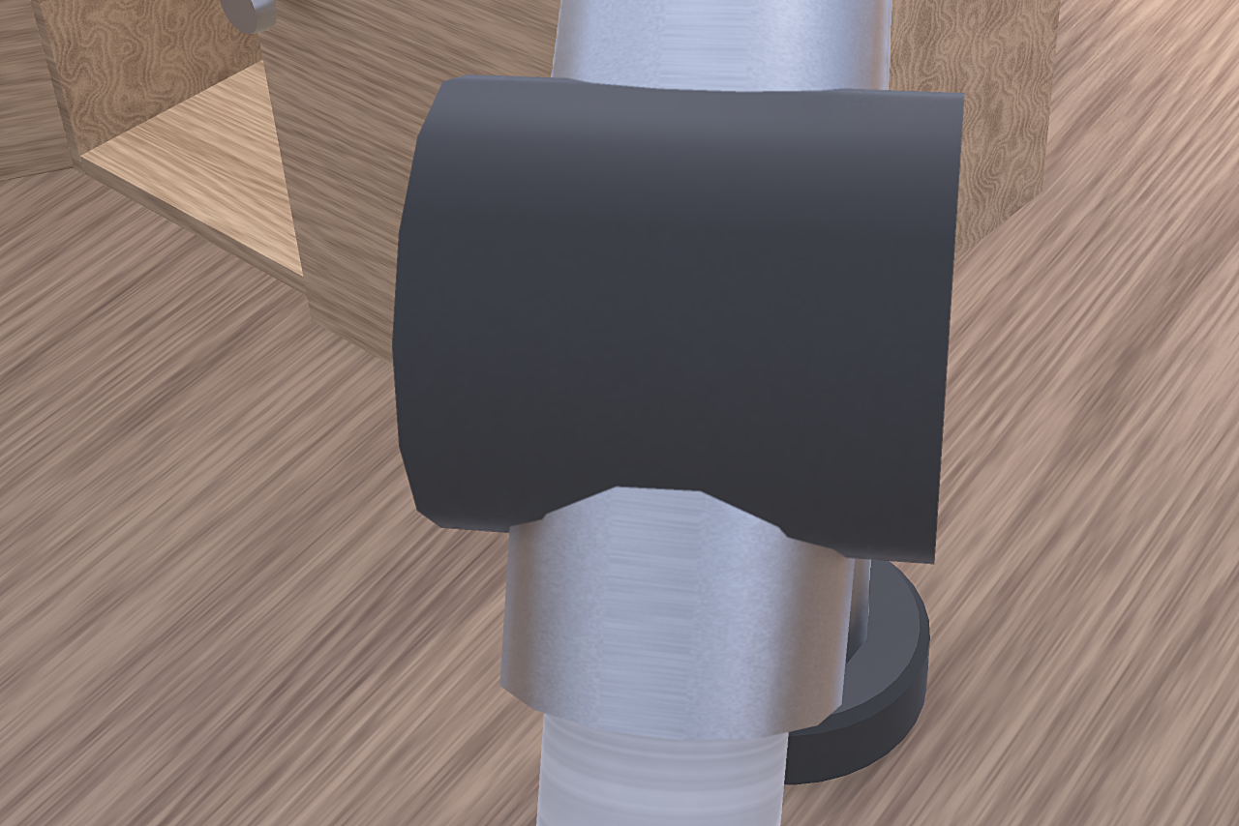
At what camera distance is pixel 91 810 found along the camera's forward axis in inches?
29.96

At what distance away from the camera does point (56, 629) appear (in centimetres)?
83.7

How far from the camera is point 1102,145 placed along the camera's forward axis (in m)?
1.079

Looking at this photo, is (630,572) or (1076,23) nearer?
(630,572)

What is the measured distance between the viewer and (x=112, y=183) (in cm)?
109.4

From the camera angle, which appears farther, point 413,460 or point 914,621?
point 914,621

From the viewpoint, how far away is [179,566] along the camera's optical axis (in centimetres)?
86.2

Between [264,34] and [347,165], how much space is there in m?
0.067

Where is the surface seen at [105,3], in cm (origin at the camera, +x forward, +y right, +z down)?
(107.6, -27.3, -21.8)

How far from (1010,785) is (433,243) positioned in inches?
18.82

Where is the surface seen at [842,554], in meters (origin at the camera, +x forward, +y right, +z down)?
(0.361, 0.040, 0.025)

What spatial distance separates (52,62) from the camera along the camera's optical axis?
42.05 inches

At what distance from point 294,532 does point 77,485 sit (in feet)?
0.358

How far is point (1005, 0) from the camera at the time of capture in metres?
0.937

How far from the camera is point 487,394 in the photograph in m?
0.336

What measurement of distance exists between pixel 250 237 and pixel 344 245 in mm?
119

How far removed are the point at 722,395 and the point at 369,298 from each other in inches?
24.72

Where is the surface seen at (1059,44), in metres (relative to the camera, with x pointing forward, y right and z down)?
(1.164, 0.253, -0.212)

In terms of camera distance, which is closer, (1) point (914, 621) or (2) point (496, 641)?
(1) point (914, 621)

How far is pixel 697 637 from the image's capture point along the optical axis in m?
0.346

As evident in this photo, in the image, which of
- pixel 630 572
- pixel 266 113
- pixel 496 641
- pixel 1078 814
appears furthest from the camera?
pixel 266 113

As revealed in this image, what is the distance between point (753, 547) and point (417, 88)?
51.8 centimetres

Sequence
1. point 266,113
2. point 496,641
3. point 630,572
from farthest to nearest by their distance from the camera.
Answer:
point 266,113 → point 496,641 → point 630,572
